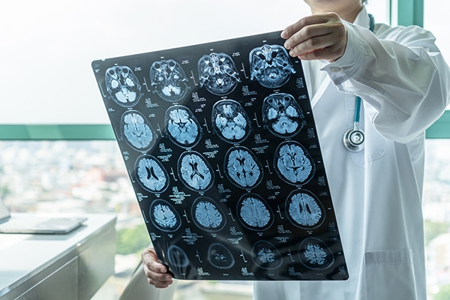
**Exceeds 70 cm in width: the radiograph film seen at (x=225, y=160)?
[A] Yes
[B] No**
[B]

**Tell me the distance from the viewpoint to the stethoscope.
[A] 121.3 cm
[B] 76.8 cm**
[A]

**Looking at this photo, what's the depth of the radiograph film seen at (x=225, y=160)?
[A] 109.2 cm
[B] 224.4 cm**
[A]

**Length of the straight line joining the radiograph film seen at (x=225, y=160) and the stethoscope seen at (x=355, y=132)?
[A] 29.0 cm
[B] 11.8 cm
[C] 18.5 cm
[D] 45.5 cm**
[A]

